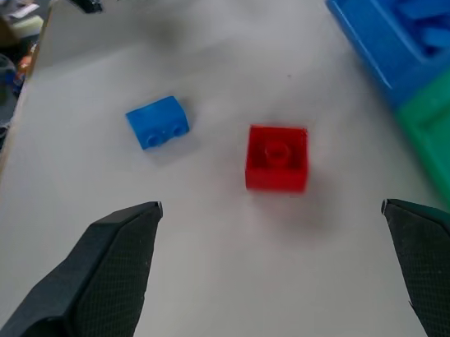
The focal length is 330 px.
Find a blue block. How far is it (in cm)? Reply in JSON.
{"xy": [160, 121], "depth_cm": 18.8}
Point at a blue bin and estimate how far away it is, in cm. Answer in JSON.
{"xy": [410, 33], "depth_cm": 20.2}
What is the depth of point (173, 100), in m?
0.198
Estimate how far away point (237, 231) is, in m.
0.173
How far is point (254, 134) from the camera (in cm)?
17.8
